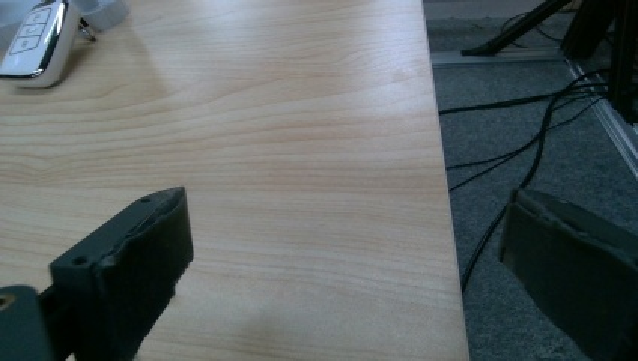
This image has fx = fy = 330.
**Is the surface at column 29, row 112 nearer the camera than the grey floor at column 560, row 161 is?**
yes

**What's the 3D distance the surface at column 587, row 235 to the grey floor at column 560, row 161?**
It's about 105.4 cm.

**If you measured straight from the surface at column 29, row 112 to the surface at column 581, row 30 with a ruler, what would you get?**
I'd say 145.1 cm.

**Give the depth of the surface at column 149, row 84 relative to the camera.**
21.4 cm or so.

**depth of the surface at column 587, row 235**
Maybe 6.4 cm.

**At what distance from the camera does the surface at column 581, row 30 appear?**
Approximately 108.4 cm.

